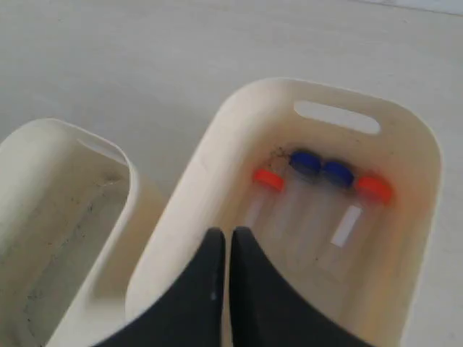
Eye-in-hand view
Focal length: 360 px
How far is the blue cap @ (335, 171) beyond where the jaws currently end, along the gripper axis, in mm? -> About 253 millimetres.
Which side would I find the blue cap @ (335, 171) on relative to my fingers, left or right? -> Right.
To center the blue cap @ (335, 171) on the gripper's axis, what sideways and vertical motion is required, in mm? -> 116 millimetres right / 76 millimetres down.
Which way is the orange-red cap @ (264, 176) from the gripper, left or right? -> Right.
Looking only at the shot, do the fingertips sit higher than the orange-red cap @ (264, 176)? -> No.
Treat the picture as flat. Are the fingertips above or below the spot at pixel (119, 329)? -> Above.
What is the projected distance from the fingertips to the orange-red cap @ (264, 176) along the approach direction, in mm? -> About 271 millimetres.
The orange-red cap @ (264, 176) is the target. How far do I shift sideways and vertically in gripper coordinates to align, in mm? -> 42 millimetres right / 89 millimetres down.
